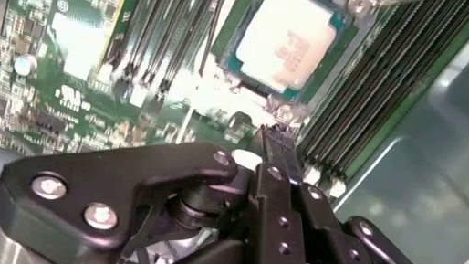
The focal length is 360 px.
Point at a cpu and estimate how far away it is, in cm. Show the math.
Location: (288, 36)
Edge pixels: (244, 16), (320, 62)
Apparent span = √((320 - 244)² + (62 - 16)²) = 89 px
True span ≈ 4.8 cm
Depth = focal length × true span / apparent span = 360 × 4.8 / 89 = 19.4 cm
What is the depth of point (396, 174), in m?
0.214
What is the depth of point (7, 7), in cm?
18.5
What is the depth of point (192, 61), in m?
0.202
